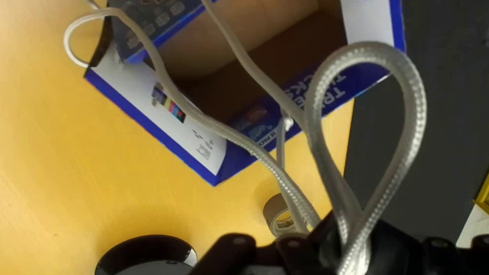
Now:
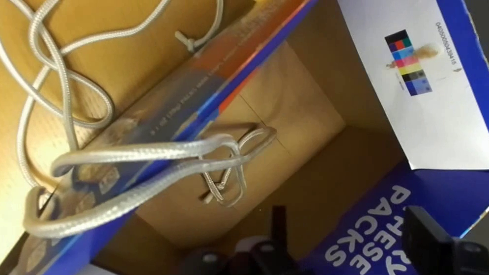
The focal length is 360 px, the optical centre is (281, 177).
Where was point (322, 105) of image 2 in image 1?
out of view
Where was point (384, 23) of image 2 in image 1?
out of view
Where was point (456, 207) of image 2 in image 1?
[363, 76]
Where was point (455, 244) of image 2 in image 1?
on the gripper
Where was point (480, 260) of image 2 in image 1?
on the gripper
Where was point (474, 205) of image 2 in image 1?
[372, 76]
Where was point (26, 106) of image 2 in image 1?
out of view
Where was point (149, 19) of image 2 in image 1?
out of view
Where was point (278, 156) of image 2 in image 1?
[262, 21]
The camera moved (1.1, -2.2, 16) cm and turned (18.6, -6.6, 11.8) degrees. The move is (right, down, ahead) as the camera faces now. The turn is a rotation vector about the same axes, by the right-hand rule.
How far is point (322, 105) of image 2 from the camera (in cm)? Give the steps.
Same point in image 1: out of view, so can't triangulate
Depth ≈ 41.1 cm
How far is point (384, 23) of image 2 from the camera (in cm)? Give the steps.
Same point in image 1: out of view, so can't triangulate
Depth ≈ 20.0 cm
